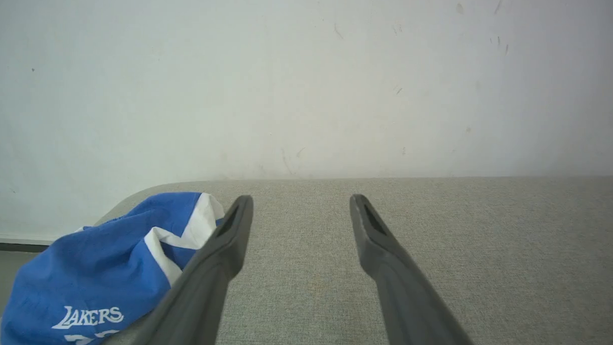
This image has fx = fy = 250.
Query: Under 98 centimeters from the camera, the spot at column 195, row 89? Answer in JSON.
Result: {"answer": true}
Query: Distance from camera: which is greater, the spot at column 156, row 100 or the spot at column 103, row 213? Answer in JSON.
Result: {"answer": "spot at column 103, row 213"}
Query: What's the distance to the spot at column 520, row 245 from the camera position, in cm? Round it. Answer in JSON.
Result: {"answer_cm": 26}
